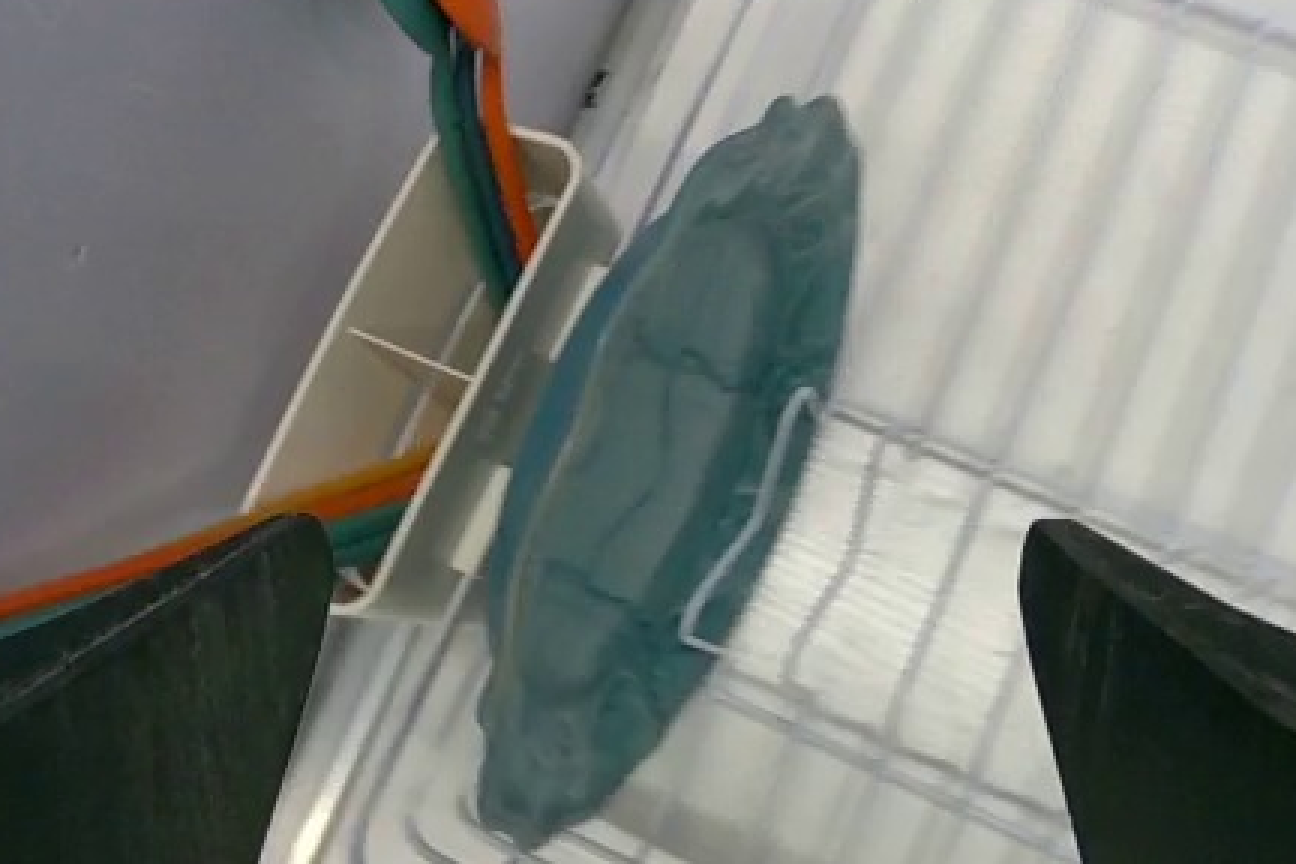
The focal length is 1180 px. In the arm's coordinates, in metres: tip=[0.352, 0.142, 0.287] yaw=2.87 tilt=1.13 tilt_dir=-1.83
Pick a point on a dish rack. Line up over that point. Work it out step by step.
Dish rack: at (1210, 268)
Where the gripper would land: (724, 635)
Error right in the picture ≈ 0.180 m
Error up in the picture ≈ 0.135 m
Picture right, in the arm's axes = (cos(yaw), sin(yaw)) = (cos(2.87), sin(2.87)) = (-0.963, 0.268)
Picture up, in the arm's axes = (-sin(yaw), cos(yaw)) = (-0.268, -0.963)
Move = error right × picture right + error up × picture up = 0.180 × (-0.963, 0.268) + 0.135 × (-0.268, -0.963) = (-0.210, -0.082) m
New position = tip + move = (0.352, 0.142) + (-0.210, -0.082) = (0.142, 0.060) m
Length of the move = √((-0.210)² + (-0.082)²) = 0.225 m
Lined up already (within 0.02 m)? 0.225 ≥ 0.02, so no
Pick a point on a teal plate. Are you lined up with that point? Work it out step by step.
Teal plate: at (673, 481)
Where the gripper would land: (724, 635)
Error right in the picture ≈ -0.013 m
Error up in the picture ≈ 0.042 m
Picture right, in the arm's axes = (cos(yaw), sin(yaw)) = (cos(2.87), sin(2.87)) = (-0.963, 0.268)
Picture up, in the arm's axes = (-sin(yaw), cos(yaw)) = (-0.268, -0.963)
Move = error right × picture right + error up × picture up = -0.013 × (-0.963, 0.268) + 0.042 × (-0.268, -0.963) = (0.001, -0.044) m
New position = tip + move = (0.352, 0.142) + (0.001, -0.044) = (0.353, 0.098) m
Length of the move = √(0.001² + (-0.044)²) = 0.044 m
Lined up (within 0.02 m)? 0.044 ≥ 0.02, so no
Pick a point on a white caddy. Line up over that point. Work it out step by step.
White caddy: at (415, 391)
Where the gripper would land: (724, 635)
Error right in the picture ≈ -0.081 m
Error up in the picture ≈ 0.060 m
Picture right, in the arm's axes = (cos(yaw), sin(yaw)) = (cos(2.87), sin(2.87)) = (-0.963, 0.268)
Picture up, in the arm's axes = (-sin(yaw), cos(yaw)) = (-0.268, -0.963)
Move = error right × picture right + error up × picture up = -0.081 × (-0.963, 0.268) + 0.060 × (-0.268, -0.963) = (0.062, -0.079) m
New position = tip + move = (0.352, 0.142) + (0.062, -0.079) = (0.414, 0.063) m
Length of the move = √(0.062² + (-0.079)²) = 0.100 m
Lined up already (within 0.02 m)? 0.100 ≥ 0.02, so no
